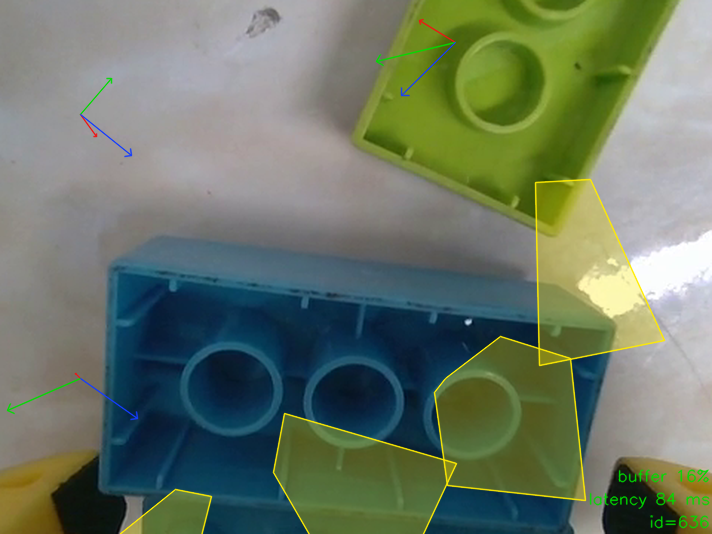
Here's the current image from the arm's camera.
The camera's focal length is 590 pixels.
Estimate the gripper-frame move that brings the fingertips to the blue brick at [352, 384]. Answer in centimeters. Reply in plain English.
0.1 cm left, 2.0 cm up and 0.0 cm back, relative to the hand.
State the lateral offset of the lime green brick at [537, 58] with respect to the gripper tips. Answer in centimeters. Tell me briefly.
Best guess: 2.4 cm right.
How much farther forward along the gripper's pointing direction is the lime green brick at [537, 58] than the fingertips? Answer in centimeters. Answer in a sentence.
It's 1.4 cm.
